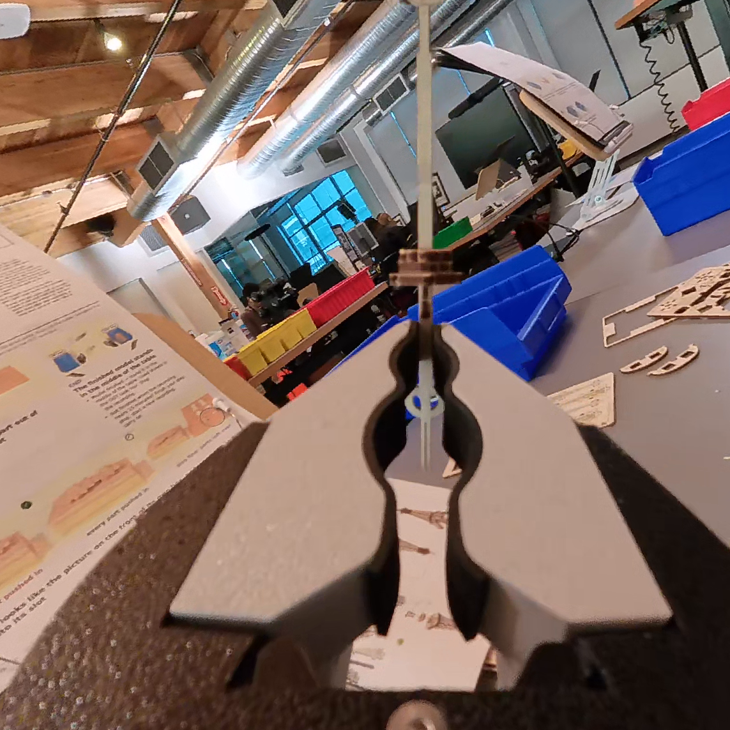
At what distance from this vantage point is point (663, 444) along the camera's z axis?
12.94 inches

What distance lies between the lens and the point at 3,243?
59.3 centimetres

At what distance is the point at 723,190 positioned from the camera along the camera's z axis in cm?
67.6

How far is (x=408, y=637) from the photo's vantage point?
0.929 ft

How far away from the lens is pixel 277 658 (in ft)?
0.20

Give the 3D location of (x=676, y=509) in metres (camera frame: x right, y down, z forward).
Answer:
(0.049, 0.023, 0.073)

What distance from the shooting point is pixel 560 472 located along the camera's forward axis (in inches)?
3.23

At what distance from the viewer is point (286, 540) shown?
2.96 inches

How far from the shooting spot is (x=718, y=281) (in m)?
0.48

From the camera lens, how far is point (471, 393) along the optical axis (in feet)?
0.34
